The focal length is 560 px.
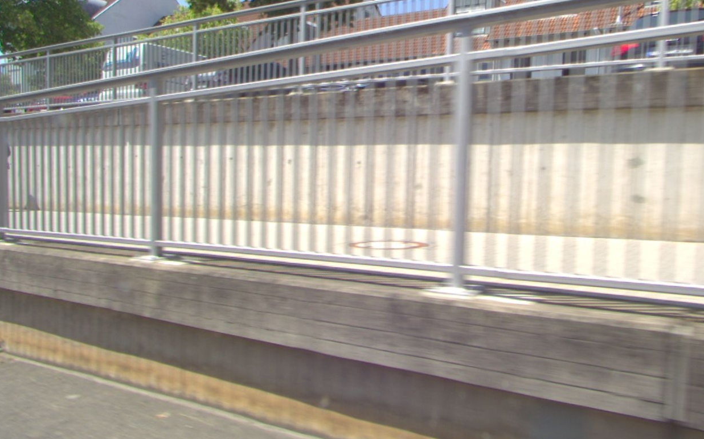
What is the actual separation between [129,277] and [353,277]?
168 centimetres

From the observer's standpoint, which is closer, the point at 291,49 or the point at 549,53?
the point at 549,53

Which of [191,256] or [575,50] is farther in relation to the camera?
[191,256]

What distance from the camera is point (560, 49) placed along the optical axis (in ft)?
7.59

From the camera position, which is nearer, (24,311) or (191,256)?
(191,256)

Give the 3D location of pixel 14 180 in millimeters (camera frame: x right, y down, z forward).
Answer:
(-3057, -348, 5442)

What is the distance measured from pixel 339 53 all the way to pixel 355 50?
4.0 inches

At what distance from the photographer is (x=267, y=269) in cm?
369

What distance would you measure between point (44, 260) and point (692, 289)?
4.67m

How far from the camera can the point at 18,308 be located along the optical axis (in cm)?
526

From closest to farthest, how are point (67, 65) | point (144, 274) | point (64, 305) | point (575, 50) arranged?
point (575, 50) → point (144, 274) → point (64, 305) → point (67, 65)

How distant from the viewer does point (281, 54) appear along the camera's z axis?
3.27 m

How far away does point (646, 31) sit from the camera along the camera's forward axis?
2081 millimetres

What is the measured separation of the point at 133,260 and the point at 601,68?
186 inches

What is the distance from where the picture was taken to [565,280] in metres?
3.17

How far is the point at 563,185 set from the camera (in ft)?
19.0

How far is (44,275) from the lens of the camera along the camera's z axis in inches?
189

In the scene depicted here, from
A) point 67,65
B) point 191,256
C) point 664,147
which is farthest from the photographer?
point 67,65

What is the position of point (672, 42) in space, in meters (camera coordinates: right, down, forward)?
(1.26, -0.67, 2.07)

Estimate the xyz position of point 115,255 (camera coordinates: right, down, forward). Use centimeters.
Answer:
(-183, 27, 460)

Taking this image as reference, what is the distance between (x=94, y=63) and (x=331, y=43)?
9905mm

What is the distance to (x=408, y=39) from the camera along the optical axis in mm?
2793

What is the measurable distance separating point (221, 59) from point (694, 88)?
4.21 metres
